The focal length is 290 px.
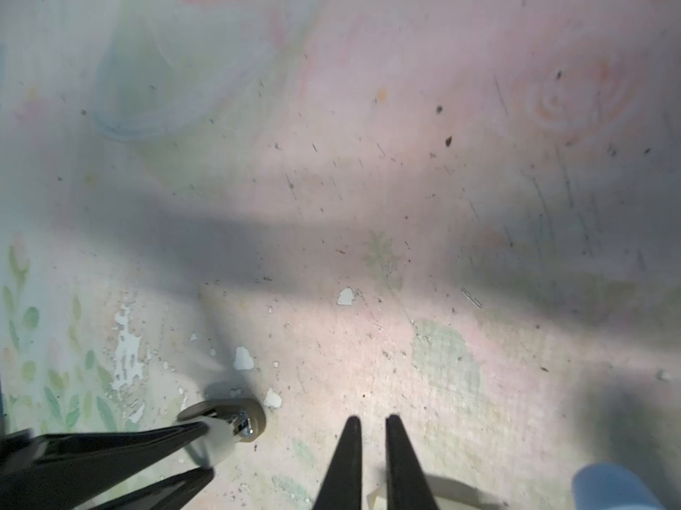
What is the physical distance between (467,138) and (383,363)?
0.12 metres

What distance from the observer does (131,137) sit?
267mm

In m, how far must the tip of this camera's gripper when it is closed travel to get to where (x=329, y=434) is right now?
0.11

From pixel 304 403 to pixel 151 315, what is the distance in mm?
167

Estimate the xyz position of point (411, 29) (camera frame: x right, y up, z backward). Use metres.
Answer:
(0.037, 0.106, -0.146)

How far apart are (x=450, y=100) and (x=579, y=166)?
0.06 m

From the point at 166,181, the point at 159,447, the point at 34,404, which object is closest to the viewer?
the point at 159,447

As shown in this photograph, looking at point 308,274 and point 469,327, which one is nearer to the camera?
point 469,327

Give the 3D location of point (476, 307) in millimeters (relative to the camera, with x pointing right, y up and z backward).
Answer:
(68, -25, -136)

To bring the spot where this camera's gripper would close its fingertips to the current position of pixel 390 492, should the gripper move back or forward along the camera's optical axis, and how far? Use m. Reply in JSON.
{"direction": "back", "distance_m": 0.023}

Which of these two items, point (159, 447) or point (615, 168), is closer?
point (615, 168)

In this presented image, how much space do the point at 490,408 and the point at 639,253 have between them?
9.1cm

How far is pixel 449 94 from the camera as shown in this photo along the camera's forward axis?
138 millimetres

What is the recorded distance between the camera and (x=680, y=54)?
3.81 inches

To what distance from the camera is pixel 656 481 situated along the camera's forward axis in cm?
10.3

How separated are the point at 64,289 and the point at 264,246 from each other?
0.944 feet

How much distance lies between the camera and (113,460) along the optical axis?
135mm

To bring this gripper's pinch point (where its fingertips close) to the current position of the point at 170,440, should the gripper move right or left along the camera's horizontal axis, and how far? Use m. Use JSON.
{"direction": "left", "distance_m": 0.098}

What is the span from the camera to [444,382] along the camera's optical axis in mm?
145

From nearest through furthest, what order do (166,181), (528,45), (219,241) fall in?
(528,45), (219,241), (166,181)

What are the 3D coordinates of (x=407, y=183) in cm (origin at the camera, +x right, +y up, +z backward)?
(3.6, 3.5, -15.0)

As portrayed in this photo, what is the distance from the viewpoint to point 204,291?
0.23 metres

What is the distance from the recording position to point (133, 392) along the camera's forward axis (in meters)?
0.29

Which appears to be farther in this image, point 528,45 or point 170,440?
point 170,440

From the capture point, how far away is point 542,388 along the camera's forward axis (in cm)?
12.3

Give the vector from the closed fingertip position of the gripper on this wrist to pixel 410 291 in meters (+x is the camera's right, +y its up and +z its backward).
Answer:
(0.030, 0.035, -0.061)

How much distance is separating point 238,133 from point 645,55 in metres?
0.21
